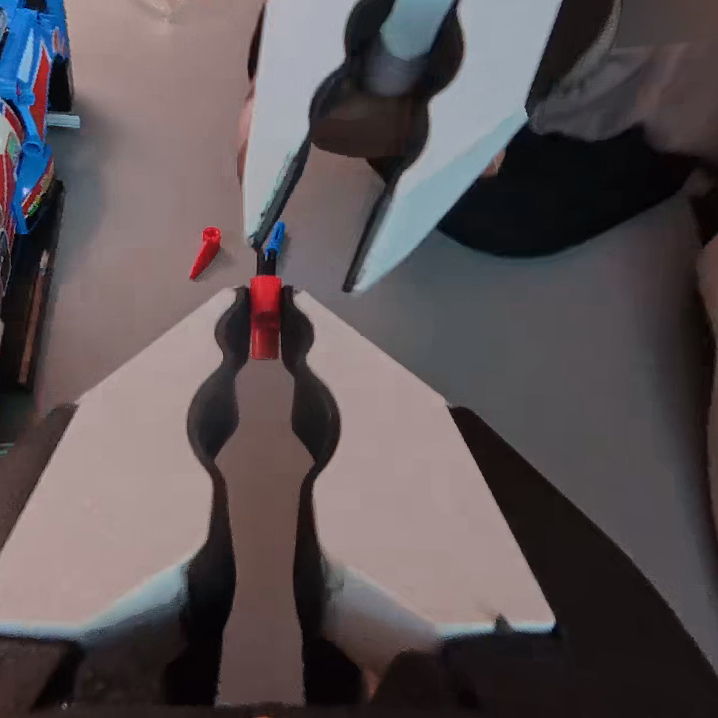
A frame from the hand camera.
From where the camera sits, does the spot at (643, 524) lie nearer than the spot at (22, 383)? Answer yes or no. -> No.
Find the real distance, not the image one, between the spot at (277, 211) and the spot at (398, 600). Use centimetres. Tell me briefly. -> 9.8cm or so.
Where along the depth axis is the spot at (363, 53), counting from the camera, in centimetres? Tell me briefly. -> That's 19.1cm.
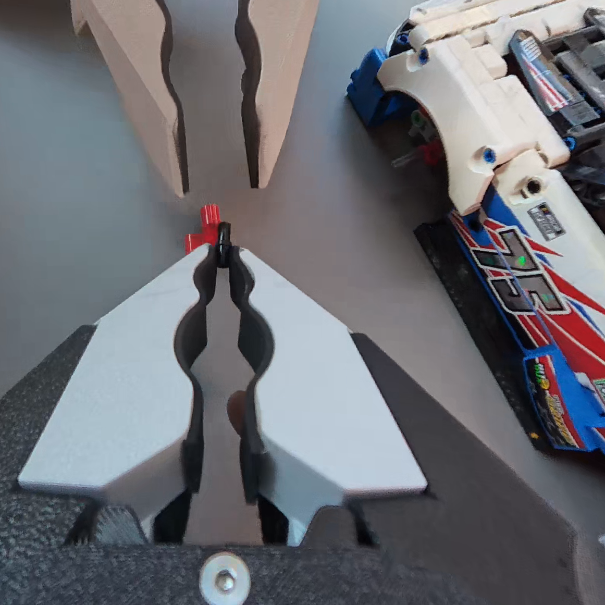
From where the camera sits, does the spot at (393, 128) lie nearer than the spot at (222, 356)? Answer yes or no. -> No.
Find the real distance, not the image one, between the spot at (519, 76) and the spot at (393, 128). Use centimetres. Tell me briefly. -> 5.4cm or so.
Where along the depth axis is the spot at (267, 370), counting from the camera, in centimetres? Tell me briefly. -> That's 8.5cm.
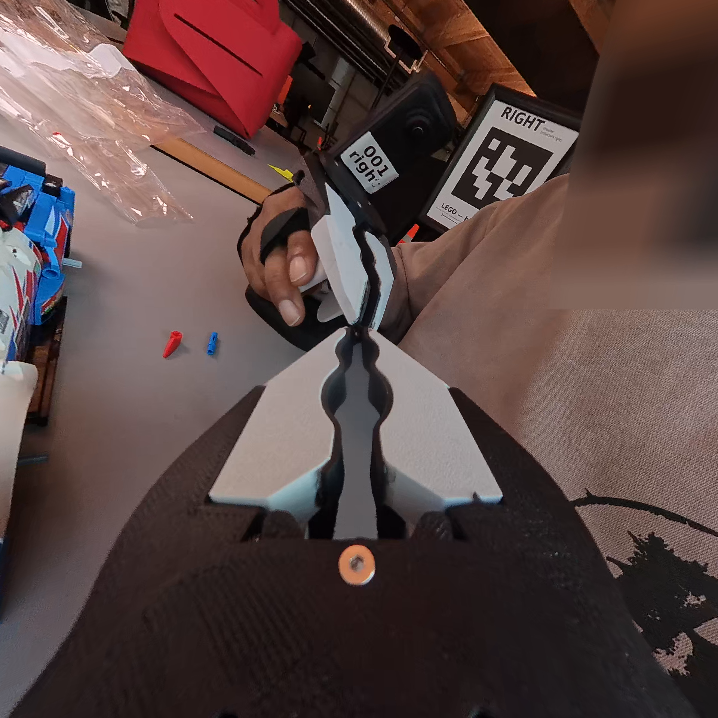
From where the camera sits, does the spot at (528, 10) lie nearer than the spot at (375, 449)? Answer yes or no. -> No.
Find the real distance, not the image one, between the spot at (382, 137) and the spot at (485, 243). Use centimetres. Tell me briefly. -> 16.4cm or so.
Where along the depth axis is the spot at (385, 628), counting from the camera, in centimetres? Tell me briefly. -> That's 4.3cm.
